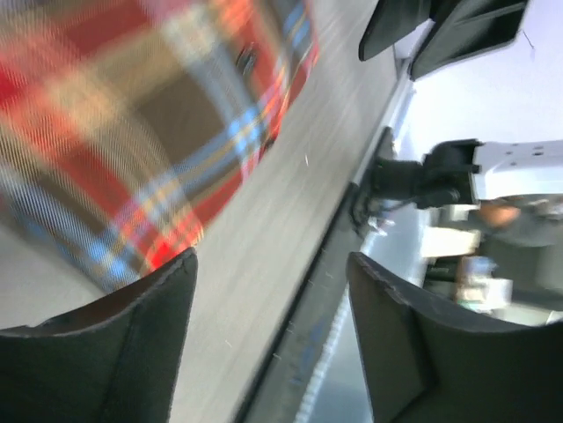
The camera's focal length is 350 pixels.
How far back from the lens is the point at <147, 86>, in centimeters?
16.5cm
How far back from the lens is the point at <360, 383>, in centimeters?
60.8cm
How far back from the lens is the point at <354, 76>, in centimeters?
44.8cm
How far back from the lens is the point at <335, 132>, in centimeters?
41.7cm
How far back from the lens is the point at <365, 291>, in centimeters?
12.0cm
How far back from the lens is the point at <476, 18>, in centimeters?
21.4cm
